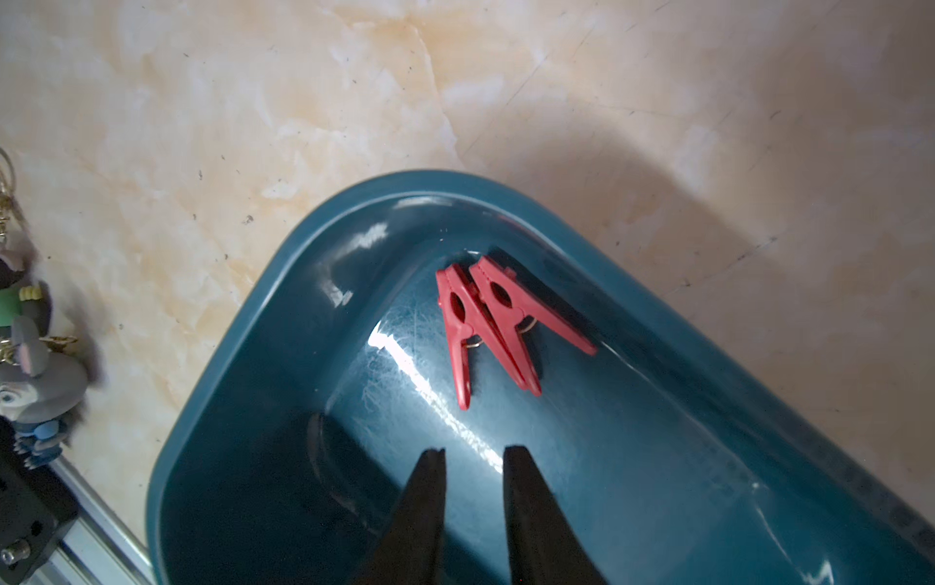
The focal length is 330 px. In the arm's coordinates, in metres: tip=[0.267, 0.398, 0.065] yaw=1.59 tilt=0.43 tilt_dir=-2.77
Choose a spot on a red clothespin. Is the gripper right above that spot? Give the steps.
Red clothespin: pixel (514, 305)
Going straight down, the gripper lands at: (488, 403)
Error right in the image ≈ 0.011 m
Error up in the image ≈ 0.043 m
Image right, in the arm's axes = (cos(yaw), sin(yaw)) = (cos(1.59), sin(1.59)) = (-0.019, 1.000)
Image up, in the arm's axes = (-sin(yaw), cos(yaw)) = (-1.000, -0.019)
Move = error right * image right + error up * image up = 0.011 * (-0.019, 1.000) + 0.043 * (-1.000, -0.019) = (-0.043, 0.010) m
Goal = tip + move = (0.267, 0.398) + (-0.043, 0.010) = (0.224, 0.408) m
Distance to move = sqrt((-0.043)^2 + 0.010^2) = 0.044 m
Lined up (within 0.02 m)? 0.044 >= 0.02, so no
